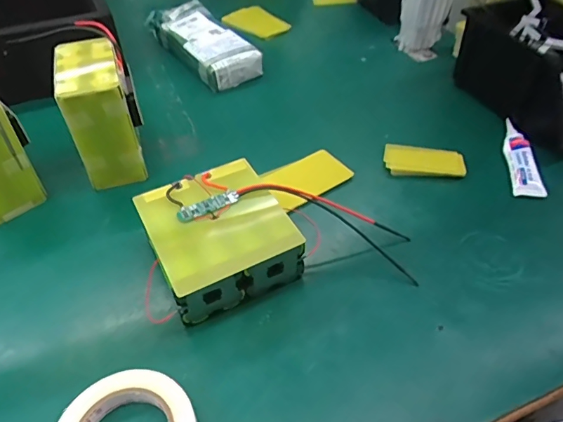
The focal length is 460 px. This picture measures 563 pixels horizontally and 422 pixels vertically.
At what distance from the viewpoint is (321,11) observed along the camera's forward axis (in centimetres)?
101.9

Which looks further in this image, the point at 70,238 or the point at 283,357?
the point at 70,238

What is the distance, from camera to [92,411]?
15.37 inches

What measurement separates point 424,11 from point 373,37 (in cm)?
14.3

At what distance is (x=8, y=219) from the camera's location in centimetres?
56.8

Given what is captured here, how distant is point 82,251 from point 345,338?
32.2cm

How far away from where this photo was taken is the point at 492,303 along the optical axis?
18.77 inches

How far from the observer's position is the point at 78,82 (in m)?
0.53

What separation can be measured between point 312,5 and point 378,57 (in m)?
0.29

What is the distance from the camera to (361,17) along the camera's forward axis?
93.5 cm

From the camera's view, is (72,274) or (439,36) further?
(439,36)

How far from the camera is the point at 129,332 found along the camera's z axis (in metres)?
0.46

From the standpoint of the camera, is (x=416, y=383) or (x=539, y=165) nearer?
(x=416, y=383)

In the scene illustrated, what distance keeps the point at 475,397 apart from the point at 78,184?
21.35 inches

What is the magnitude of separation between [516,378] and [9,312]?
0.51 m

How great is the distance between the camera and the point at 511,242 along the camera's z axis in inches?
20.76

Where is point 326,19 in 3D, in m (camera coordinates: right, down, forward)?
(0.100, -0.426, 1.011)

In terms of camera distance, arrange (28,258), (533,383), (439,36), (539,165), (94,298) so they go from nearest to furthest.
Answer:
(533,383) → (94,298) → (28,258) → (539,165) → (439,36)

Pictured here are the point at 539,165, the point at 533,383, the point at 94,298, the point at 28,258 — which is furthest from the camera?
the point at 539,165

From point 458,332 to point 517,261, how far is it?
12.4 cm

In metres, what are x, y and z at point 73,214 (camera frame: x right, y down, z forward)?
(-0.268, 0.005, 0.587)

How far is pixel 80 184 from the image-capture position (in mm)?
629

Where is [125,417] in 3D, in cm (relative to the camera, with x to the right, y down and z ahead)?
(-13.8, 18.3, 40.2)
